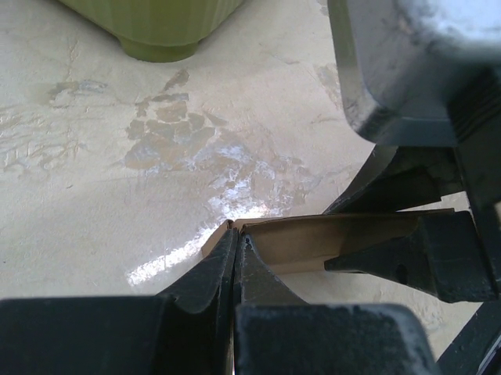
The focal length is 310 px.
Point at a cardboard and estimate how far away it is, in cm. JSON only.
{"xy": [293, 245], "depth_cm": 16.2}
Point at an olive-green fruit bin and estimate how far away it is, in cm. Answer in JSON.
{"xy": [155, 30], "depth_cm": 24.3}
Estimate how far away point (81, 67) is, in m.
0.259
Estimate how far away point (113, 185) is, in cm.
22.8
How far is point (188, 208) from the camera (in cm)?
23.8
